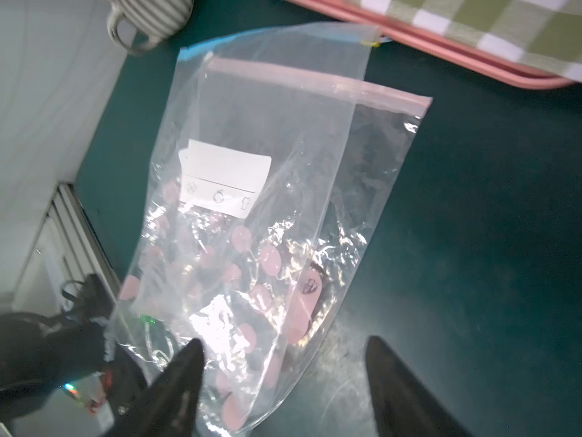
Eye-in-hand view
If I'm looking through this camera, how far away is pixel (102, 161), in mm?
394 mm

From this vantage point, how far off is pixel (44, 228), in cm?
47.8 cm

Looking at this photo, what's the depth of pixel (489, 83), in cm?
17.0 cm

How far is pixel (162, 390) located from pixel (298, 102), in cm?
21.5 cm

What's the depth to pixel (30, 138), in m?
0.383 m

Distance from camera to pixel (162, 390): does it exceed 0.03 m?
yep

